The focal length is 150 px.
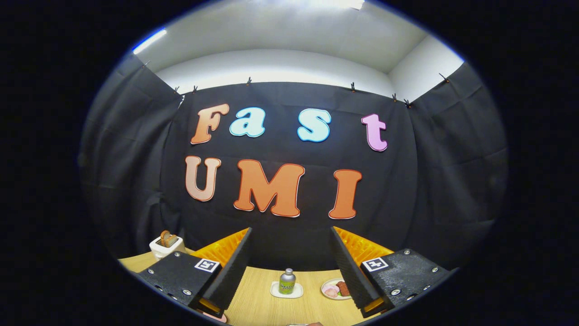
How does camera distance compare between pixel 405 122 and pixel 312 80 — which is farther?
pixel 312 80

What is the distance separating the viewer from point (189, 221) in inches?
29.96

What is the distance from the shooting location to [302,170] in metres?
0.766

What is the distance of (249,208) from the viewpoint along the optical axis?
0.749 m

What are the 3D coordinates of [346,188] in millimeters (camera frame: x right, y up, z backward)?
(281, -116, -743)

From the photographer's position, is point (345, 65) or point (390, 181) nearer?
point (390, 181)

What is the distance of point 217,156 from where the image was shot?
81.9cm

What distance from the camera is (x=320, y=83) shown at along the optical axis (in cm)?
98.1

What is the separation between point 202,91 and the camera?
933 millimetres

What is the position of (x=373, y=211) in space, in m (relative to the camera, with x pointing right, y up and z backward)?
(0.453, -0.272, -0.714)

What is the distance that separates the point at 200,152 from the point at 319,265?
1.092 m

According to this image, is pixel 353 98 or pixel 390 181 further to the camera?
pixel 353 98

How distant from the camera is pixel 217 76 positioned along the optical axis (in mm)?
989

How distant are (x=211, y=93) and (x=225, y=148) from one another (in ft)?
2.015

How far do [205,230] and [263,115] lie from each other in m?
0.904

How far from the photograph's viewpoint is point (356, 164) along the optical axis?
2.501ft

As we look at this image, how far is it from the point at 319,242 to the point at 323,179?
0.399m
